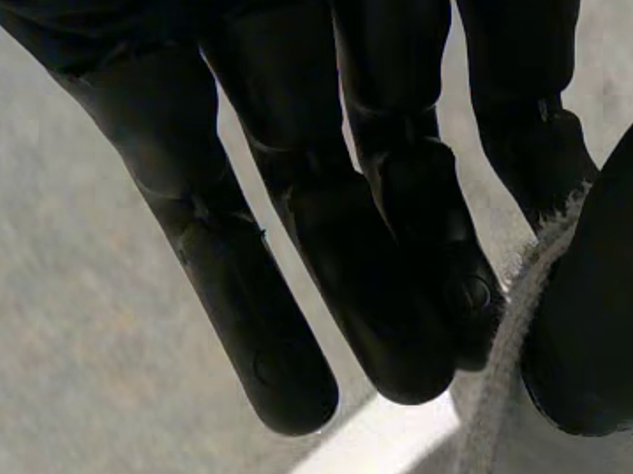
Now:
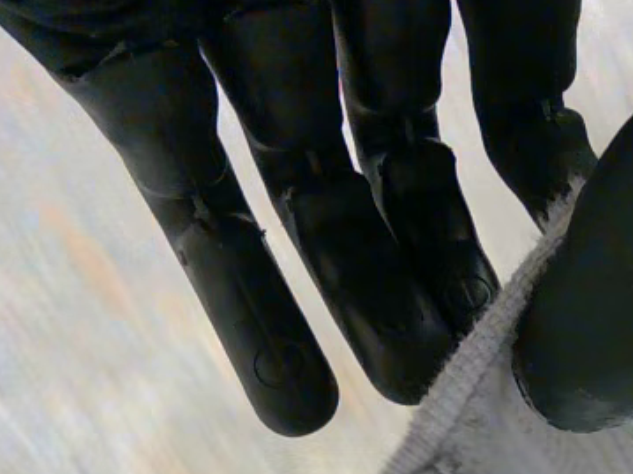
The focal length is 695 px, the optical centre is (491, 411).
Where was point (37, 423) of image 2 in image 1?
out of view
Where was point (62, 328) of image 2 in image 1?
out of view
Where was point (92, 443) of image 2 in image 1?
out of view
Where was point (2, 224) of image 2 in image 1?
out of view
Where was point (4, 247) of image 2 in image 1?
out of view
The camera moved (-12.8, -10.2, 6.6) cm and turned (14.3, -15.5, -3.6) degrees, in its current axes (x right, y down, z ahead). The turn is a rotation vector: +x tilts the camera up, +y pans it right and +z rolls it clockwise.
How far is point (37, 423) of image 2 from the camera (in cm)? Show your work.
Same point in image 1: out of view, so can't triangulate
Estimated depth: about 51.3 cm
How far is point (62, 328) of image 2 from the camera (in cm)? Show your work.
Same point in image 1: out of view, so can't triangulate
Estimated depth: about 51.5 cm
